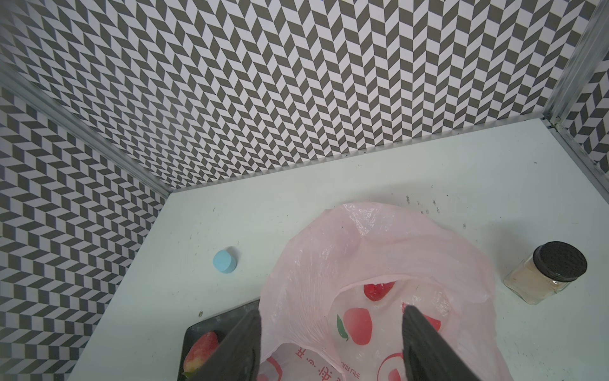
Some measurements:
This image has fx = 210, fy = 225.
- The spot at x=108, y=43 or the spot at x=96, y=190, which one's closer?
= spot at x=108, y=43
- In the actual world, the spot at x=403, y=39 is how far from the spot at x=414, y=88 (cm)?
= 9.9
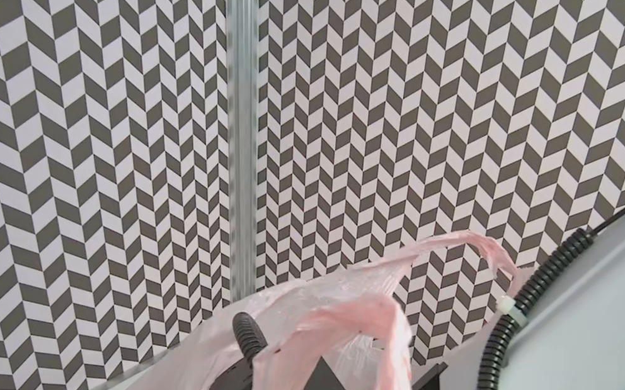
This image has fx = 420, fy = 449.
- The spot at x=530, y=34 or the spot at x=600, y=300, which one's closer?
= spot at x=600, y=300
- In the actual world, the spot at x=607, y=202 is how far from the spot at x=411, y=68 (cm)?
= 30.5
